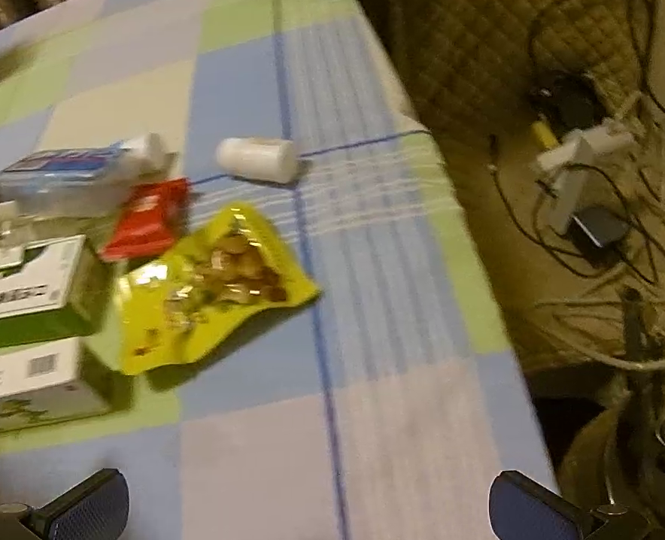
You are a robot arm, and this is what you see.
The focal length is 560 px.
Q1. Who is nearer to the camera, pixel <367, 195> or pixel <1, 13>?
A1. pixel <367, 195>

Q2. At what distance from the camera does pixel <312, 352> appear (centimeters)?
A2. 28.0 centimetres

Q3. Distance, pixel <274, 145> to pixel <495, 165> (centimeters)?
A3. 51.6 centimetres

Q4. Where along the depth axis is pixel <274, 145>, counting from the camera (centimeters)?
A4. 34.6 centimetres

